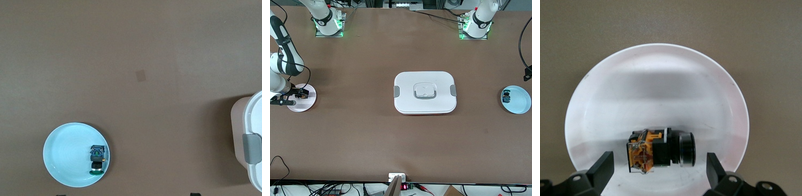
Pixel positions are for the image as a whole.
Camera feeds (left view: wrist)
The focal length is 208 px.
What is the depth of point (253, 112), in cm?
41.7
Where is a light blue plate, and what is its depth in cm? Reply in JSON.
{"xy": [64, 153], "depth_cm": 58.5}
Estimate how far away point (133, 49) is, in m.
0.551
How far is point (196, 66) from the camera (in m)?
0.556
